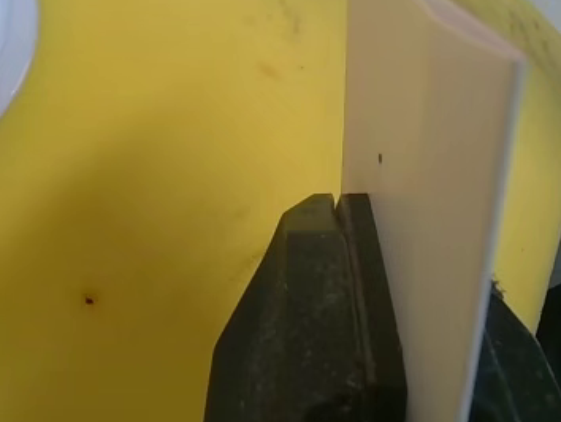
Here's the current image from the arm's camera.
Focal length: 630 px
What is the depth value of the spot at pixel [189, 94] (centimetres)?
17.3 centimetres

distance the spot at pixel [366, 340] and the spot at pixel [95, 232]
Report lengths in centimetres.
8.6 centimetres

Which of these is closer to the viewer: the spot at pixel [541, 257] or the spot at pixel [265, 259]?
The spot at pixel [265, 259]

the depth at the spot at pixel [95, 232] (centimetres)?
13.5 centimetres

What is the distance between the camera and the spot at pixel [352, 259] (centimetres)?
7.2 centimetres

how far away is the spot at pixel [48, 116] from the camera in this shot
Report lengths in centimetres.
14.4 centimetres

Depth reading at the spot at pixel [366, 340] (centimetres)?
6.4 centimetres

